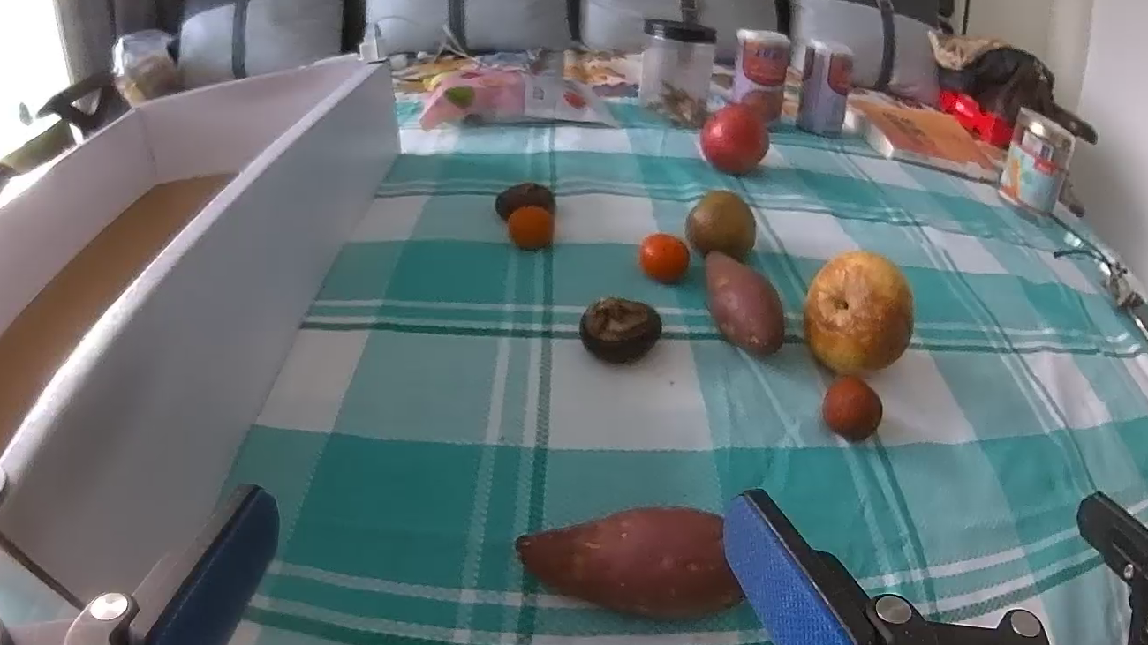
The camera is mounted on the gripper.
If the photo is trimmed a little at a time from the top, which of the green fruit at <721, 225> or the sweet potato gets cut off first?
the green fruit
In standard image coordinates, where y grows downward, which of the small brown fruit at <851, 406> or the red fruit at <734, 138> has the larger y value?
the small brown fruit
Suppose the large yellow fruit at <857, 311> stays put and the sweet potato gets nudged toward it. Seen from the camera, does the sweet potato slide left or right?
right
For someone facing the camera, would it be right to tell them the small brown fruit at <851, 406> is on their left compared to the sweet potato?
yes
In a left-to-right scan of the image, is the large yellow fruit at <857, 311> met after or before the midpoint?
after
Which border of the image, right or left, is nearer to the small brown fruit at <851, 406>?
right
